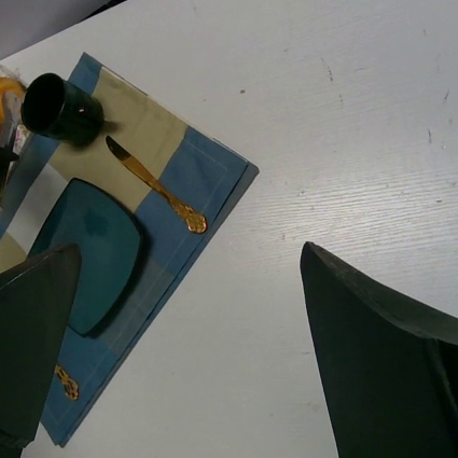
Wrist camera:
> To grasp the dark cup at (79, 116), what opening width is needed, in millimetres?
79 mm
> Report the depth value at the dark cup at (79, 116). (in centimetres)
59.9 cm
